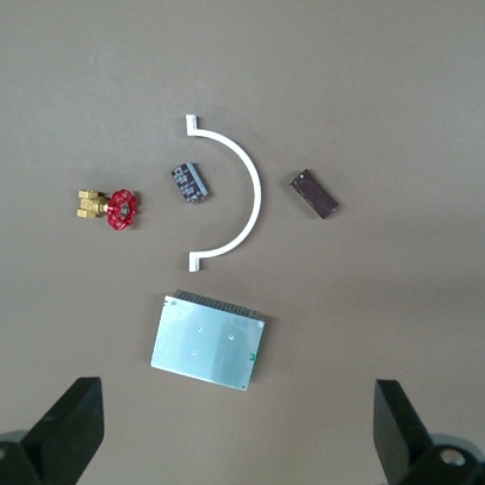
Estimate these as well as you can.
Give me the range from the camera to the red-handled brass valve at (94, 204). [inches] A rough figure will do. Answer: Approx. 23 inches
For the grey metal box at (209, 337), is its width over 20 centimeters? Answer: No
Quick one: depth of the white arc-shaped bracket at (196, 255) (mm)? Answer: Approx. 588 millimeters
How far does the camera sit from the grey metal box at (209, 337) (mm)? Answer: Approx. 587 millimeters
